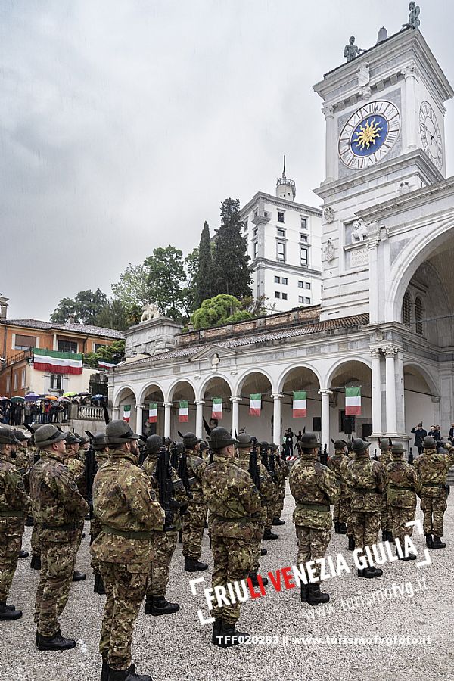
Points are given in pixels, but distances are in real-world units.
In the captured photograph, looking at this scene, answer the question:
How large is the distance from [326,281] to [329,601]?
24.8m

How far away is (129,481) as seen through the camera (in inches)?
179

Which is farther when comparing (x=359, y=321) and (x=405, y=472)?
(x=359, y=321)

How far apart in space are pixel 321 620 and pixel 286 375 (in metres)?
19.5

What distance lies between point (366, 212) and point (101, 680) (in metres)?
21.0

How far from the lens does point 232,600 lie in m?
5.36

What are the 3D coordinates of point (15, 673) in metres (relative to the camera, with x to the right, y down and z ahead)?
(-1.79, 2.82, 4.66)

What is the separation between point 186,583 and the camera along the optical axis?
748 centimetres

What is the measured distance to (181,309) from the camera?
52.2 meters

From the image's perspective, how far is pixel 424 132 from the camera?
29.2 m

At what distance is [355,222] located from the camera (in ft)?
98.1

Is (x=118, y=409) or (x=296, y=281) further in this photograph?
(x=296, y=281)

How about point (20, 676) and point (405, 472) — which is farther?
point (405, 472)

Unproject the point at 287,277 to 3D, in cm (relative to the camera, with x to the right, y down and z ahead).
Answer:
(646, -671, 5853)

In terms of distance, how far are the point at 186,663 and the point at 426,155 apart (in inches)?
1114

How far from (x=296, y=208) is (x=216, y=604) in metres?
58.4

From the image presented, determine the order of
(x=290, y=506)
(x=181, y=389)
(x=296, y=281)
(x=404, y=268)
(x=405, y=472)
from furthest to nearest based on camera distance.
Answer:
(x=296, y=281) → (x=181, y=389) → (x=404, y=268) → (x=290, y=506) → (x=405, y=472)

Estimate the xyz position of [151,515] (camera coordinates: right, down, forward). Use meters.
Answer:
(-0.62, 1.45, 4.56)

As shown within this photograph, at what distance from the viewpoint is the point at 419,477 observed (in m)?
9.70

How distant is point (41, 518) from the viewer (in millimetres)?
5430

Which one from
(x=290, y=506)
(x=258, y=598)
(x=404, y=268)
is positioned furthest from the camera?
(x=404, y=268)

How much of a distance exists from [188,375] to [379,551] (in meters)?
21.7

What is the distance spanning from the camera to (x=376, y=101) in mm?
29984
